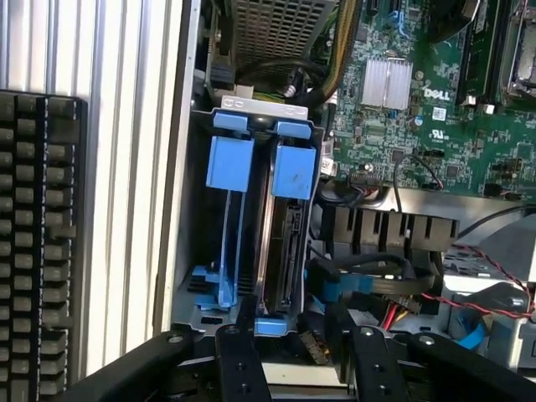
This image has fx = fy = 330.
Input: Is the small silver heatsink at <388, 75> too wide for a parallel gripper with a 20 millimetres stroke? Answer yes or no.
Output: Yes.
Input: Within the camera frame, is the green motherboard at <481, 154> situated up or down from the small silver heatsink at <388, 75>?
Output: down
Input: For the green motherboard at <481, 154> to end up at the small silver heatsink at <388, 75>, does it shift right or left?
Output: left
